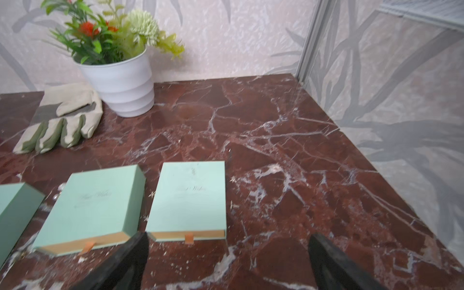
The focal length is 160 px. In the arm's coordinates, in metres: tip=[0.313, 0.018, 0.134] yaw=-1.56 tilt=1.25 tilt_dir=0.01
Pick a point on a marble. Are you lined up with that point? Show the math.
Marble: at (303, 184)
Going straight down, the gripper lands at: (229, 279)
Offset right in the picture: about 0.121 m
Offset up in the picture: about 0.117 m
Picture right, in the arm's axes = (cos(yaw), sin(yaw)) = (cos(-1.56), sin(-1.56)) = (0.011, -1.000)
Picture up, in the arm's axes = (-sin(yaw), cos(yaw)) = (1.000, 0.011)
Move = offset right * picture right + offset up * picture up = 0.121 * (0.011, -1.000) + 0.117 * (1.000, 0.011) = (0.118, -0.120) m
Goal = tip + move = (0.313, 0.018) + (0.118, -0.120) = (0.431, -0.102) m
Length of the move = sqrt(0.118^2 + (-0.120)^2) = 0.168 m
Lined up (within 0.02 m)? 0.168 >= 0.02, so no
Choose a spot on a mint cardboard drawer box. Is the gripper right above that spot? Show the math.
Mint cardboard drawer box: at (95, 210)
Going straight down, the gripper lands at: (229, 279)
Offset right in the picture: about -0.161 m
Offset up in the picture: about 0.056 m
Picture right, in the arm's axes = (cos(yaw), sin(yaw)) = (cos(-1.56), sin(-1.56)) = (0.011, -1.000)
Picture up, in the arm's axes = (-sin(yaw), cos(yaw)) = (1.000, 0.011)
Move = offset right * picture right + offset up * picture up = -0.161 * (0.011, -1.000) + 0.056 * (1.000, 0.011) = (0.054, 0.162) m
Goal = tip + move = (0.313, 0.018) + (0.054, 0.162) = (0.367, 0.180) m
Length of the move = sqrt(0.054^2 + 0.162^2) = 0.171 m
Lined up (within 0.02 m)? 0.171 >= 0.02, so no
